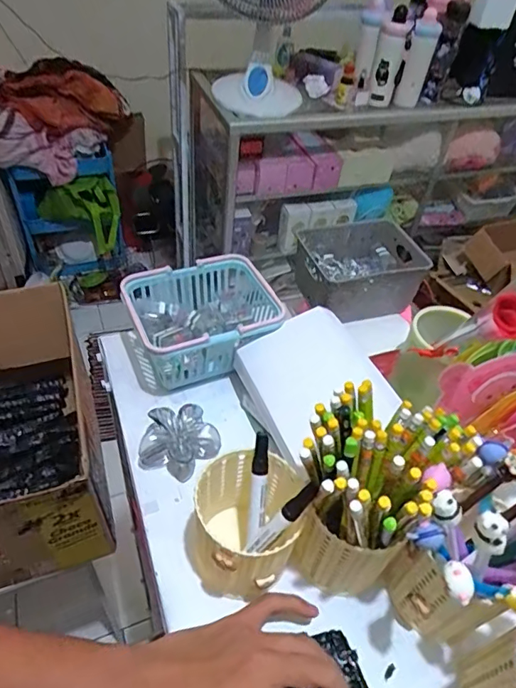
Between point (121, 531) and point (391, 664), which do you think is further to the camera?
point (121, 531)

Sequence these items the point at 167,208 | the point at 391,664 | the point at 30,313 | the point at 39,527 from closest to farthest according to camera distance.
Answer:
the point at 391,664 < the point at 39,527 < the point at 30,313 < the point at 167,208

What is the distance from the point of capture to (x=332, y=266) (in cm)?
62.0

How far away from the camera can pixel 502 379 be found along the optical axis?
1.275ft

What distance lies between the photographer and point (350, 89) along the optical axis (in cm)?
137.8

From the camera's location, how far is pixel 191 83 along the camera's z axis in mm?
1495

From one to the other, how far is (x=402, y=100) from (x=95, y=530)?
137.6cm

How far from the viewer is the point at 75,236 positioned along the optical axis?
2.030 m

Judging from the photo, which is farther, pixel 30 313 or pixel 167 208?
pixel 167 208

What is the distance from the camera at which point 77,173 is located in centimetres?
180.5

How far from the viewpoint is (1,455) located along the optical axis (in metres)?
0.838

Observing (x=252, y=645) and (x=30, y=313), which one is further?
(x=30, y=313)

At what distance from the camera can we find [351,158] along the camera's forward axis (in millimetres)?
1451

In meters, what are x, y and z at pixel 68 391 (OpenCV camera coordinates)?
(-0.375, 0.095, 0.956)

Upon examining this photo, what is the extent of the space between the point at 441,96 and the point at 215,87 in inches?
27.30

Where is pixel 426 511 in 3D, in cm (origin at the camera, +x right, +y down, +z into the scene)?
(10.0, 10.0, 28.9)

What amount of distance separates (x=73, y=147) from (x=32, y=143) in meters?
0.149

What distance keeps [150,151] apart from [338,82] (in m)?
1.430

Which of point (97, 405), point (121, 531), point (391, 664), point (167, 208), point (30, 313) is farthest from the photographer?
point (167, 208)

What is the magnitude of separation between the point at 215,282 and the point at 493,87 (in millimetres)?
1387

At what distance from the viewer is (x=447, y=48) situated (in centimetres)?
136.9

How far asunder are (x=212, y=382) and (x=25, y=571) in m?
0.443

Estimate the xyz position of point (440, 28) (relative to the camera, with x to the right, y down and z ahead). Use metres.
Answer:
(0.498, -0.862, 1.322)
